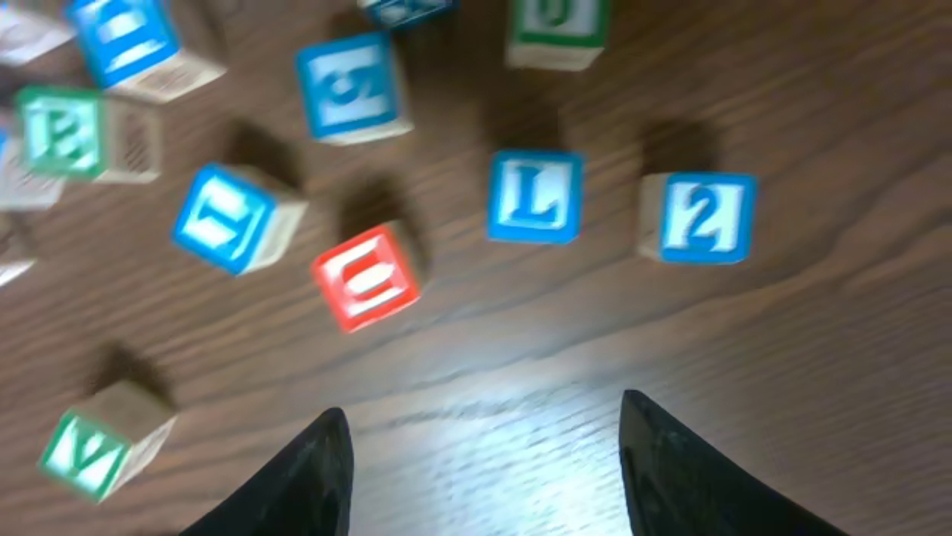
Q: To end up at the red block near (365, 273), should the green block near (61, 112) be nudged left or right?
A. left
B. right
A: B
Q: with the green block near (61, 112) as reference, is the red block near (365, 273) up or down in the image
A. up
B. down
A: B
